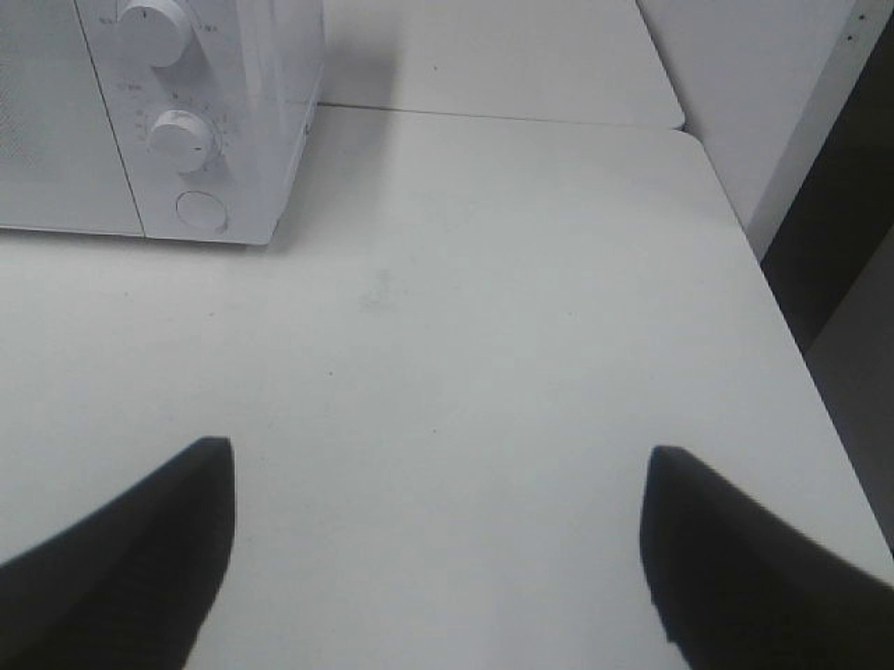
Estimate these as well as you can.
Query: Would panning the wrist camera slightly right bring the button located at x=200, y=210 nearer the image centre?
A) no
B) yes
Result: A)
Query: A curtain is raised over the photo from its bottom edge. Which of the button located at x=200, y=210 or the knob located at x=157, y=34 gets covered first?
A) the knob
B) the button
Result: B)
